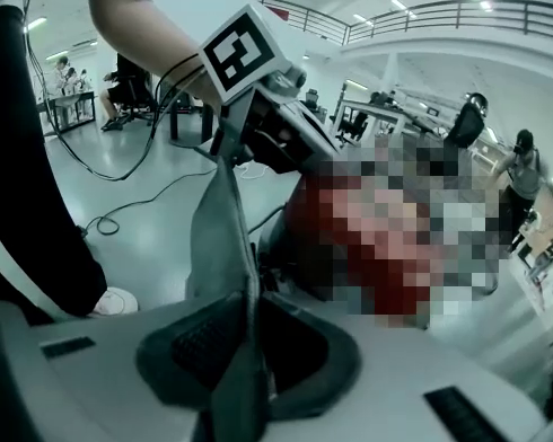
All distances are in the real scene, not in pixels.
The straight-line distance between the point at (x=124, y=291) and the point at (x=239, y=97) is 0.6 metres.
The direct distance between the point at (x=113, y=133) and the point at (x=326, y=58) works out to 6.9 metres.
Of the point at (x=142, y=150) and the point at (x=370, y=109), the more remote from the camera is the point at (x=370, y=109).
